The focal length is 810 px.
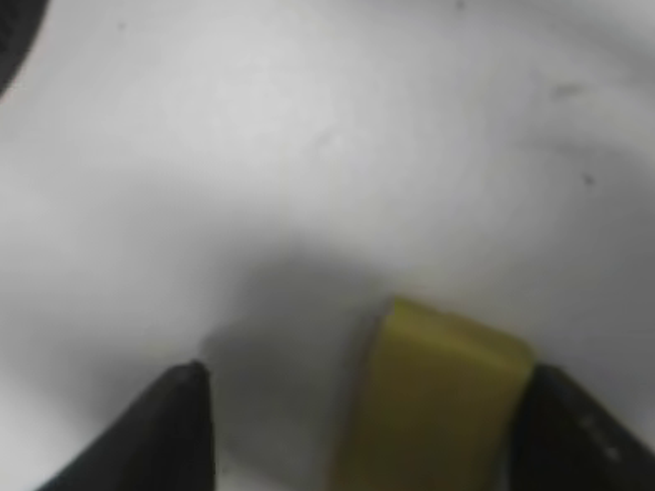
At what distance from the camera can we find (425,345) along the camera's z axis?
116mm

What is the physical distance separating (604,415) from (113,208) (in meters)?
0.078

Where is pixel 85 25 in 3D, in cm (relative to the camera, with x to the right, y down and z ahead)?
(-3.6, -3.3, 12.1)

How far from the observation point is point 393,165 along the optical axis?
12.0cm

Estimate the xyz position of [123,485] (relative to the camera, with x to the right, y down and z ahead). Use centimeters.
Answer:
(-2.1, 2.5, 8.6)

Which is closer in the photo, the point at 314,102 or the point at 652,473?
the point at 652,473

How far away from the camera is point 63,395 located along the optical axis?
13.9 centimetres

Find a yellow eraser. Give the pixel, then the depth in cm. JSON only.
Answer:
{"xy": [425, 443], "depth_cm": 11.9}

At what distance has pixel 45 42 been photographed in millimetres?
123

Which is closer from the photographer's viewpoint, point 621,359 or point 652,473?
point 652,473

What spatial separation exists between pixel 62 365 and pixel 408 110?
0.071m

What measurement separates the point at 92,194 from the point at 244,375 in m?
0.038

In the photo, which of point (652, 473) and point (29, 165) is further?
point (29, 165)

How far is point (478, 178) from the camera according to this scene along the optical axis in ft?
0.391

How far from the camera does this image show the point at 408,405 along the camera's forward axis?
11.8cm

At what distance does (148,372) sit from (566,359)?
0.067 m

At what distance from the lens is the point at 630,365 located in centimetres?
12.4

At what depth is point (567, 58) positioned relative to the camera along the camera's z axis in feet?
0.370
